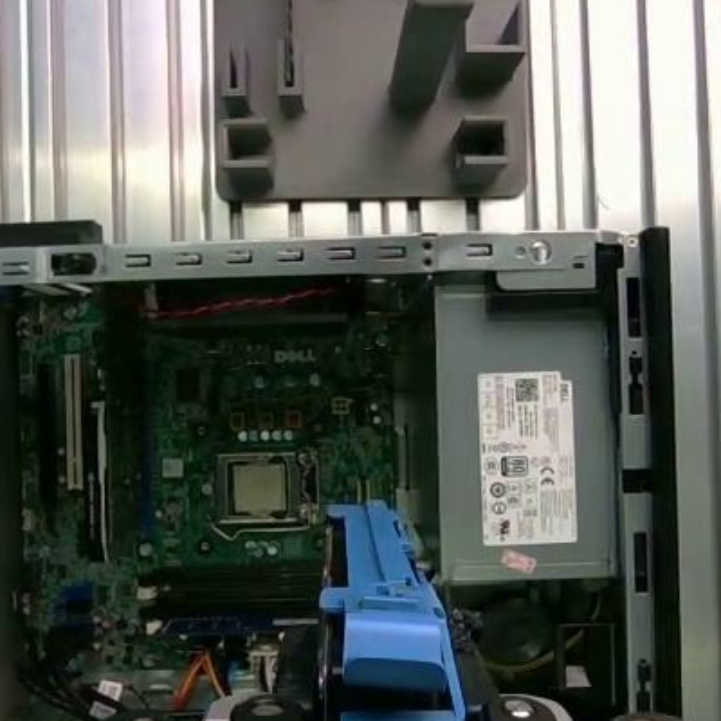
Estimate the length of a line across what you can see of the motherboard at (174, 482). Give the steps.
True size ≈ 24.3 cm
Endpoints: (22, 485), (395, 480)
Size in pixels = √((395 − 22)² + (485 − 480)²) = 373 px
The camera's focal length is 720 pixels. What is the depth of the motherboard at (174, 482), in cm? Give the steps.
Depth = focal length × true size / size in pixels = 720 × 24.3 / 373 = 46.9 cm
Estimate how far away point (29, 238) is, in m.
0.33
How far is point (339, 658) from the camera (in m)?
0.13
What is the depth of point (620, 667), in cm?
31.4
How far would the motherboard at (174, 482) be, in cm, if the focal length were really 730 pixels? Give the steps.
Depth = focal length × true size / size in pixels = 730 × 24.3 / 373 = 47.6 cm
